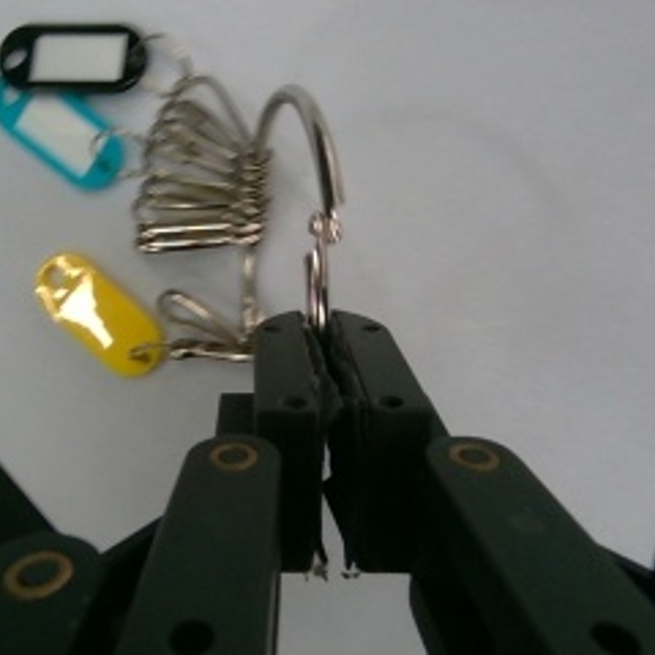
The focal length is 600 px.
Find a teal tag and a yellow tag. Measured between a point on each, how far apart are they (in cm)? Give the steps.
Teal tag: pixel (53, 132), depth ≈ 18.1 cm
Yellow tag: pixel (96, 315), depth ≈ 18.2 cm
Gap across the image ≈ 5.8 cm
Depth gap = 18.2 - 18.1 = 0.1 cm
Distance = √(gap across the image² + depth gap²) = √(5.8² + 0.1²) = 5.8 cm
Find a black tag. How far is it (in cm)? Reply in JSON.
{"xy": [72, 55], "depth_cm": 17.7}
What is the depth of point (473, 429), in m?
0.18
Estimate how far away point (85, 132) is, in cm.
18.0
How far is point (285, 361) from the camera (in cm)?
9.7
